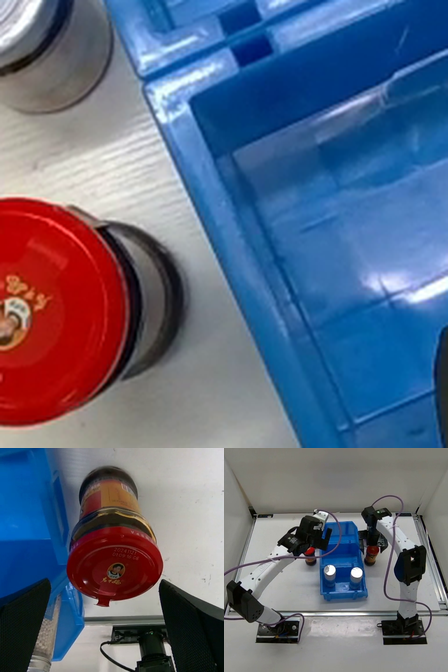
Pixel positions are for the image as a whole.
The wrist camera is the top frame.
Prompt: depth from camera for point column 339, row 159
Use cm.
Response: around 38.5 centimetres

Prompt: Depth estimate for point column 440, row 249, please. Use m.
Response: around 0.379 metres

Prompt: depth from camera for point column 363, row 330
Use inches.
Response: around 14.9 inches

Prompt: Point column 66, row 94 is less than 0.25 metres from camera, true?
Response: nope

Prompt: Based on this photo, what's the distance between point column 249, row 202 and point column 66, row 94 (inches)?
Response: around 3.5 inches

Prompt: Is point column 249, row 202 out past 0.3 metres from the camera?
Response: yep

